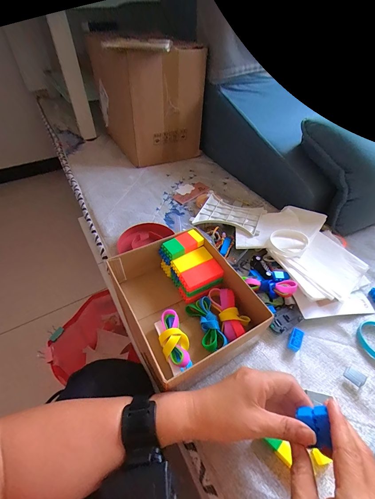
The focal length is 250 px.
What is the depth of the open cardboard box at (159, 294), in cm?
40.1
